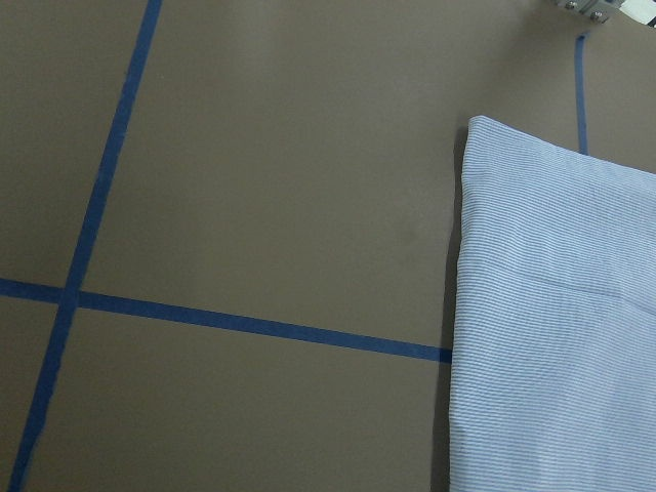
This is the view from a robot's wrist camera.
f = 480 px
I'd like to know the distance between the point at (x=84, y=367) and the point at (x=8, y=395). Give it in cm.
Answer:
4.0
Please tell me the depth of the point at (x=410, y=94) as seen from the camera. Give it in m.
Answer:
0.406
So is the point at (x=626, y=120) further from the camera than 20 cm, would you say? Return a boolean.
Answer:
true
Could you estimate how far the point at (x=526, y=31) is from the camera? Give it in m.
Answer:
0.469
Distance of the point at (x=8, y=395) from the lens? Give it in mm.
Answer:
267
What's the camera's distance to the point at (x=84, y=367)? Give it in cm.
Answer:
28.1
